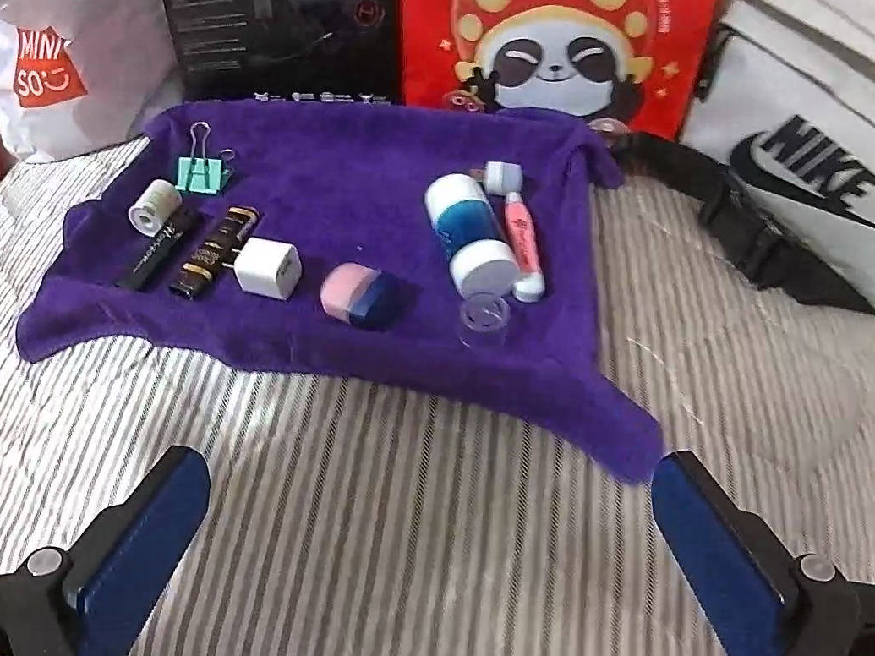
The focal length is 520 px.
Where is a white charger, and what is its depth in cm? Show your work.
Location: (270, 265)
Endpoints: (261, 296), (273, 241)
Size in the image = sqrt((273 - 261)^2 + (296 - 241)^2) = 56 px
Physical size: about 3.3 cm
Depth = focal length * physical size / size in the image = 520 * 3.3 / 56 = 30.6 cm
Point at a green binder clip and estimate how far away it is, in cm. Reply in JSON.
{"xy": [201, 173], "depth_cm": 35.6}
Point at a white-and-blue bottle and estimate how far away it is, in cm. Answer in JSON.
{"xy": [464, 231], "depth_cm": 28.6}
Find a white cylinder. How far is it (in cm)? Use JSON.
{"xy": [153, 205], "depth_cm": 31.9}
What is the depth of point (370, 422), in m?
0.255
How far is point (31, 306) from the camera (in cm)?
26.7
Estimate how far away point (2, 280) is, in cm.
32.3
